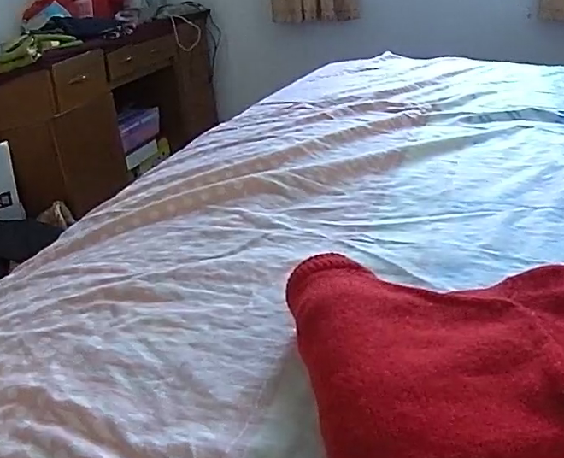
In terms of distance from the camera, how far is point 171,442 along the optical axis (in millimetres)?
273

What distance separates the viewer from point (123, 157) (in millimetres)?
2014

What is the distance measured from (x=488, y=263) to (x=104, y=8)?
2357 millimetres

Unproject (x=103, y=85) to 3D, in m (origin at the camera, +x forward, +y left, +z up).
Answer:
(1.866, 0.694, 0.551)

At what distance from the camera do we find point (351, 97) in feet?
3.24

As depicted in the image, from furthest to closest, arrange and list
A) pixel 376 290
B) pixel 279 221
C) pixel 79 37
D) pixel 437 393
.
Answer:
pixel 79 37, pixel 279 221, pixel 376 290, pixel 437 393

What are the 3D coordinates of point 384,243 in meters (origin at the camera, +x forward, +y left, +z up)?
(0.455, -0.090, -0.013)

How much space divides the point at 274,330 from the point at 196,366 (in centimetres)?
6.1

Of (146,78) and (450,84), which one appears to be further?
(146,78)

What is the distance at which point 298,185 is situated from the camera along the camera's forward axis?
58.6 cm

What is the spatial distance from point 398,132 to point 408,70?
594 mm

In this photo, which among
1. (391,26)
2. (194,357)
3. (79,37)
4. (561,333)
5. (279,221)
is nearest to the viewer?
(561,333)

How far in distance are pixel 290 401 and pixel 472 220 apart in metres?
0.28

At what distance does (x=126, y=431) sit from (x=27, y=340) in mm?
152

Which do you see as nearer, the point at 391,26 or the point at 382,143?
the point at 382,143

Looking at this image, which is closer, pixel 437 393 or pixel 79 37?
pixel 437 393

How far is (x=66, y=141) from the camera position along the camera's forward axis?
1.73 m

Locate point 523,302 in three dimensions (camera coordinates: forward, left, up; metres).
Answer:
(0.252, -0.127, -0.037)

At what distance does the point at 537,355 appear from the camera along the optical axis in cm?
20.7

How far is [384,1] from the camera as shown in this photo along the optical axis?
2.22 metres

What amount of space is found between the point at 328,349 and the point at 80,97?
1.79 metres

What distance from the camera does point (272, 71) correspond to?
2547mm

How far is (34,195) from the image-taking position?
1.82 metres
